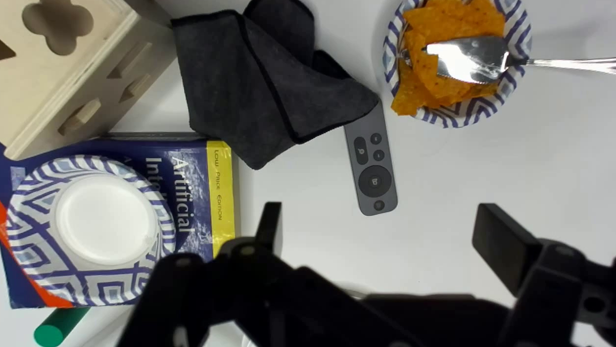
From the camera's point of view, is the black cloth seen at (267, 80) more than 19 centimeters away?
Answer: Yes
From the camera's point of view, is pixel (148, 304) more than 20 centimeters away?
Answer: No
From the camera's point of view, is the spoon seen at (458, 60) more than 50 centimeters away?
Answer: No
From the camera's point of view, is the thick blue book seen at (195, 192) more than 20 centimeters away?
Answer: Yes
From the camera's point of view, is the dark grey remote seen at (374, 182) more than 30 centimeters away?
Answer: Yes
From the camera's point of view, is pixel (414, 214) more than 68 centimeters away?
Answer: No
